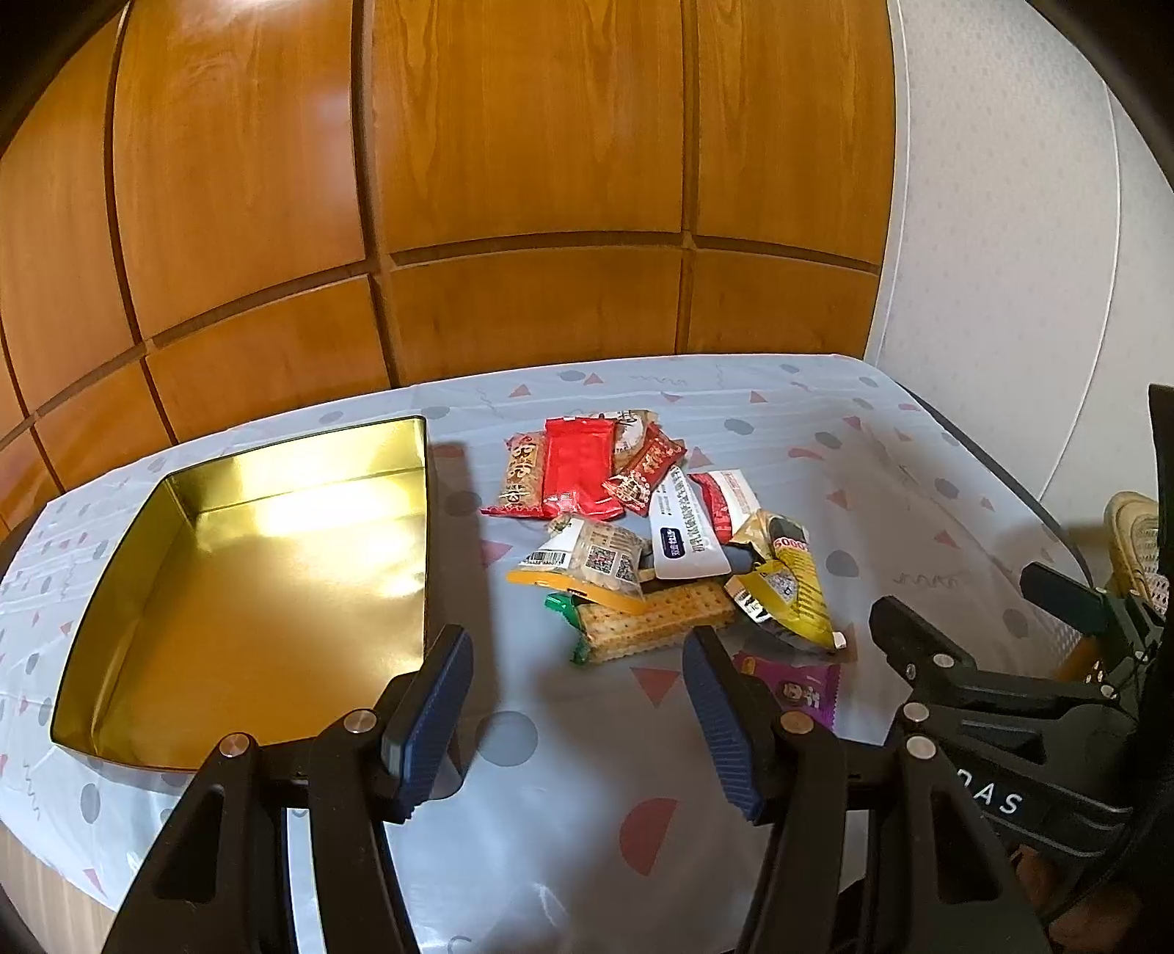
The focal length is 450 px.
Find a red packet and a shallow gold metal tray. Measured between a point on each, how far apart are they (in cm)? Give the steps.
Red packet: at (580, 445), depth ~ 35.8 cm
Shallow gold metal tray: at (258, 601), depth ~ 25.6 cm
Gap in the image plane ~ 25.5 cm
Depth gap = 35.8 - 25.6 = 10.2 cm
Straight-line distance = sqrt(gap in the image plane**2 + depth gap**2) = sqrt(25.5**2 + 10.2**2) = 27.5 cm
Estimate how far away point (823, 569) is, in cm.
28.5
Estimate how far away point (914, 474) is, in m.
0.378
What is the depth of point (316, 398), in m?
0.514
